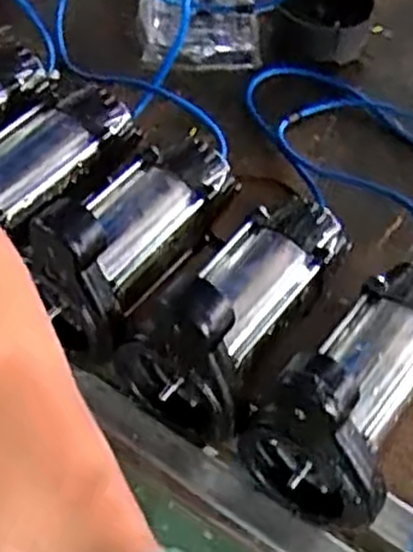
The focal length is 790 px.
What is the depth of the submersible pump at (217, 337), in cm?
69.1
